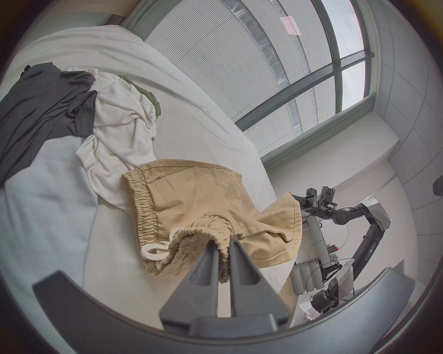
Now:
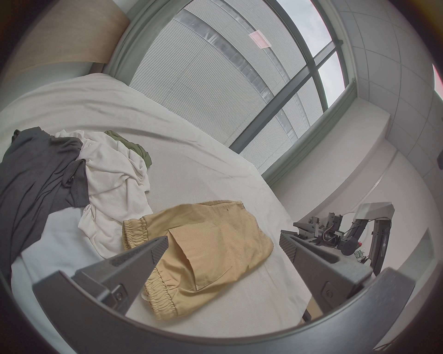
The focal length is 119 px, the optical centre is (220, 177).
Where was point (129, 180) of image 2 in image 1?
[138, 119]
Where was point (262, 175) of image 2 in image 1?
[261, 158]
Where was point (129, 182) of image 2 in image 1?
[138, 122]
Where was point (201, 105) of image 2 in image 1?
[215, 74]
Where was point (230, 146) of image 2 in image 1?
[235, 122]
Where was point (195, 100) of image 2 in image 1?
[210, 68]
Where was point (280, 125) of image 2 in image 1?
[289, 115]
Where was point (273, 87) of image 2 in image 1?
[291, 75]
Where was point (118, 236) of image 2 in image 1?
[116, 173]
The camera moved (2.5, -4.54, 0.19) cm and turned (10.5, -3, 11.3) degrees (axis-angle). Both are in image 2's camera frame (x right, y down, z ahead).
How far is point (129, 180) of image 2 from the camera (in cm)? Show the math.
Same point in image 1: (138, 119)
Lens distortion: too large to triangulate
Depth by eye ≈ 19.9 cm
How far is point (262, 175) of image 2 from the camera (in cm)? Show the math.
Same point in image 1: (261, 158)
Lens distortion: small
Without the rotation = (261, 158) rotated by (-10.5, 3, -11.3) degrees = (265, 171)
Shift in y = 171 - 175 = -4 px, too small to triangulate
Depth by eye ≈ 185.2 cm
